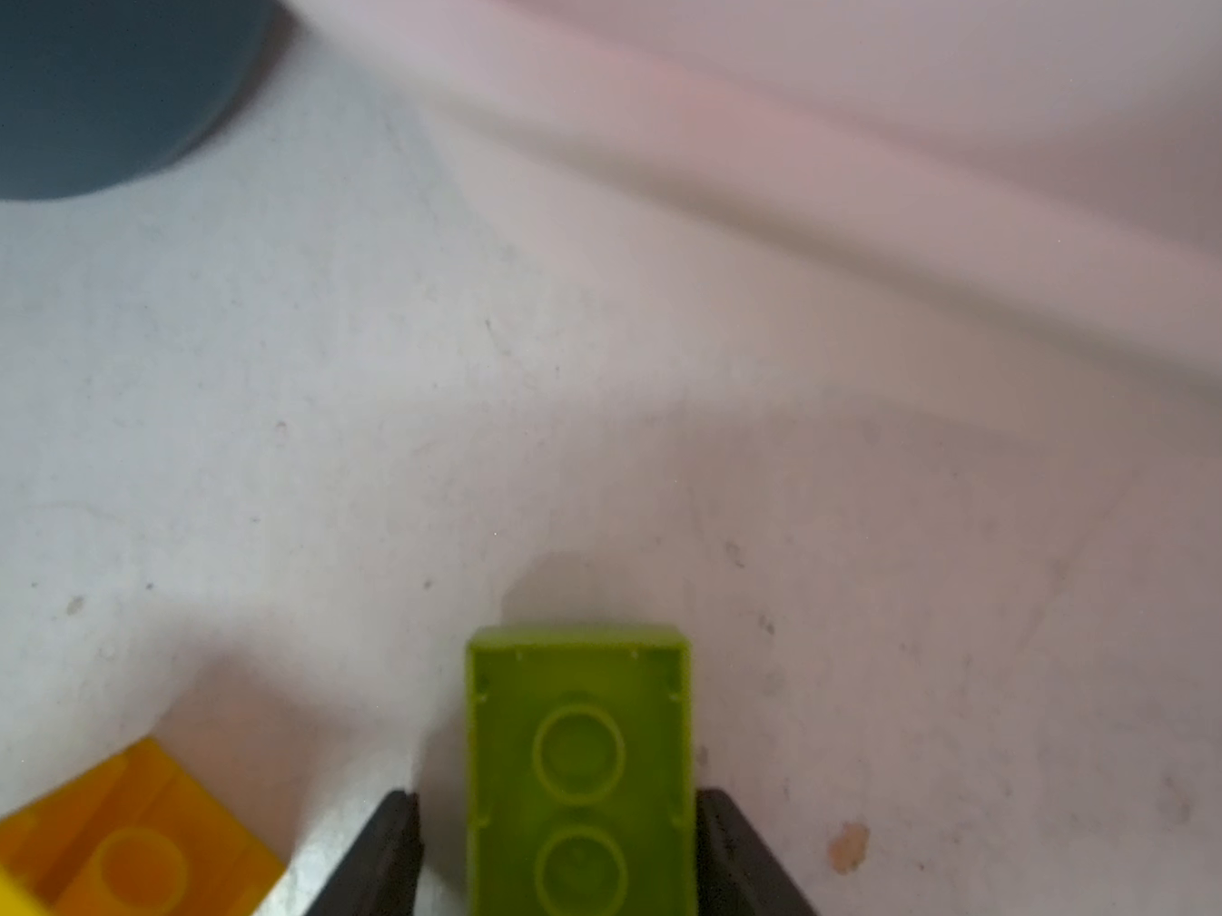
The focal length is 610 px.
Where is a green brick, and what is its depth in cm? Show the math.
Pixel: (576, 696)
Opposite edges: (468, 828), (694, 823)
Span in the image = sqrt((694 - 468)^2 + (828 - 823)^2) = 226 px
Actual span: about 3.1 cm
Depth = focal length * actual span / span in the image = 610 * 3.1 / 226 = 8.4 cm
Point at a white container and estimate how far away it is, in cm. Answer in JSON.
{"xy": [1091, 91], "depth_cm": 9.5}
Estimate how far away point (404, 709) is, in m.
0.10
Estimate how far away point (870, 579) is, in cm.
9.8
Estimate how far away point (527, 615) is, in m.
0.10
